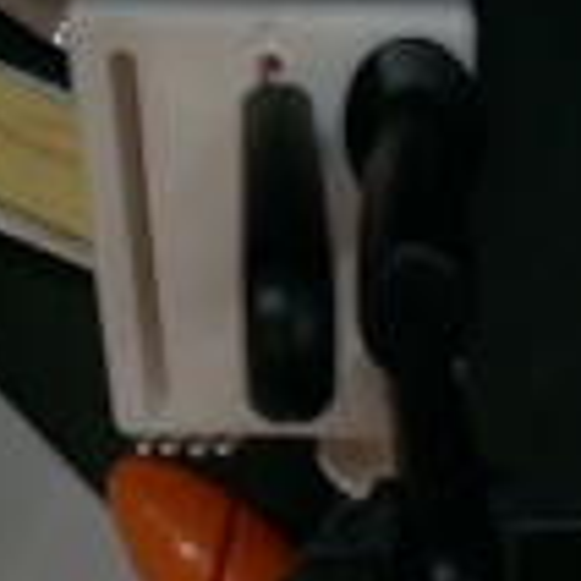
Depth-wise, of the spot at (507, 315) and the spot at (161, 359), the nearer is the spot at (161, 359).
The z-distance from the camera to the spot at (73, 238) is 276 millimetres.
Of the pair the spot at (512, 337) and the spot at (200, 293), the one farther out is the spot at (512, 337).
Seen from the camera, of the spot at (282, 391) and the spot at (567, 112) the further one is the spot at (567, 112).
